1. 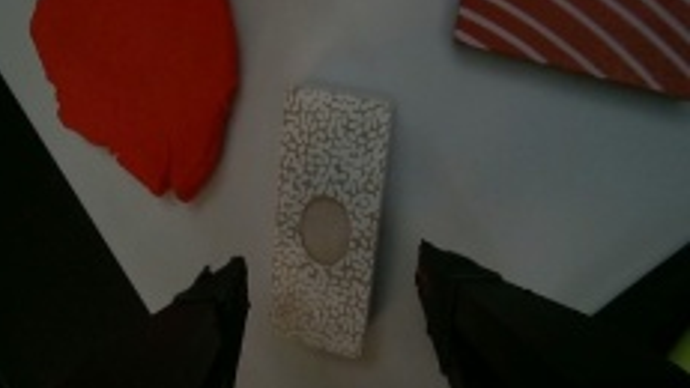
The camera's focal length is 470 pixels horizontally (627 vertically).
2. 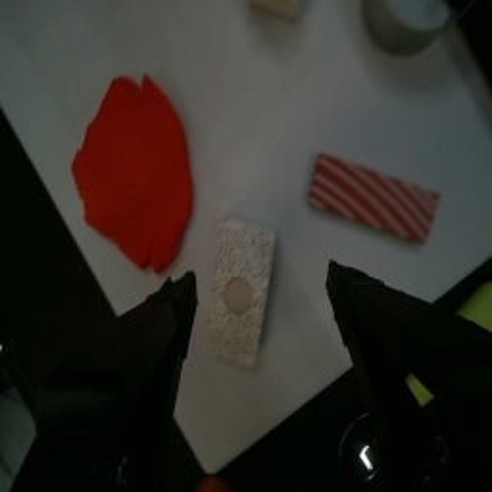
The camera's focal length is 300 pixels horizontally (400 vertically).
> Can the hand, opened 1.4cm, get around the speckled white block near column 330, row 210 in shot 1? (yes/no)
No.
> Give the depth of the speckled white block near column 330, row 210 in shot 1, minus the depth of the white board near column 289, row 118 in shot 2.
-3.3cm.
